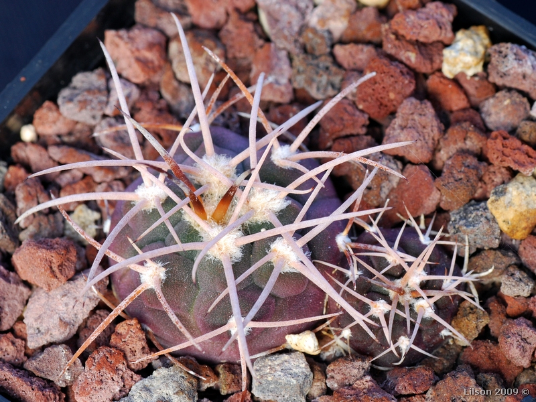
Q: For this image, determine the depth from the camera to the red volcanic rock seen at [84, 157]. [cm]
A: roughly 15.8 centimetres
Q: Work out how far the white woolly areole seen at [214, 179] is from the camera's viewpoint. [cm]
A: roughly 13.1 centimetres
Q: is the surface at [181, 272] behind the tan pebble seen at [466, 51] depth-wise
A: no
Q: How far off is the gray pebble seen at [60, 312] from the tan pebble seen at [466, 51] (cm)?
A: roughly 9.8 centimetres
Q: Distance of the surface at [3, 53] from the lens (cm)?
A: roughly 18.1 centimetres
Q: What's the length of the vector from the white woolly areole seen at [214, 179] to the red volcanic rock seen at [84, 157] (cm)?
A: roughly 4.1 centimetres
